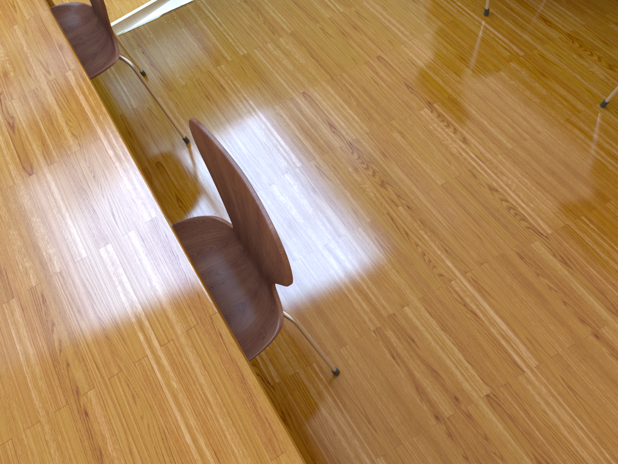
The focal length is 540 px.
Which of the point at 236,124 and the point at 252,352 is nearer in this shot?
the point at 252,352

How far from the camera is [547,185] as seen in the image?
1.62 metres

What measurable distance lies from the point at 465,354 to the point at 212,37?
1541 millimetres

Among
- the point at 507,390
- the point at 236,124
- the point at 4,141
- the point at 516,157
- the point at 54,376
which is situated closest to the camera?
the point at 54,376

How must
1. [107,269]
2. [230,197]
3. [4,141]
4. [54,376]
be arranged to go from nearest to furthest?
[54,376]
[107,269]
[230,197]
[4,141]

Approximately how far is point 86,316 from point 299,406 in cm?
67

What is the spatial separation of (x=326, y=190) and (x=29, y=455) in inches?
44.2

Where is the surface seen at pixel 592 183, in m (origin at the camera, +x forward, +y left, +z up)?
(1.61, -0.85, 0.14)

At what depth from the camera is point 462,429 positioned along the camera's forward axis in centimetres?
133

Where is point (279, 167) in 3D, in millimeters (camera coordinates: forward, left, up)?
(1790, 100, 217)

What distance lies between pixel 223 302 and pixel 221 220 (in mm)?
196

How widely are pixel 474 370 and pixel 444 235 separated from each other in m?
0.40

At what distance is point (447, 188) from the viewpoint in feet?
5.46

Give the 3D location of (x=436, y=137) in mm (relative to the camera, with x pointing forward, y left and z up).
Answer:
(1763, -420, 311)

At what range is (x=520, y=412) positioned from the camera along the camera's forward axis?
52.4 inches

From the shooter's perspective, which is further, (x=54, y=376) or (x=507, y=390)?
(x=507, y=390)

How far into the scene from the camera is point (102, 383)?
2.88 ft

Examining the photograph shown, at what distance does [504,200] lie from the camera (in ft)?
5.32

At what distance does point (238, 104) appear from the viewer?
1.95m

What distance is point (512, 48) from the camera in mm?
1904

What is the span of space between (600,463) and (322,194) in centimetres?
103

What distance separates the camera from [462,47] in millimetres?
1937

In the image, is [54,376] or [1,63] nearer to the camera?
[54,376]
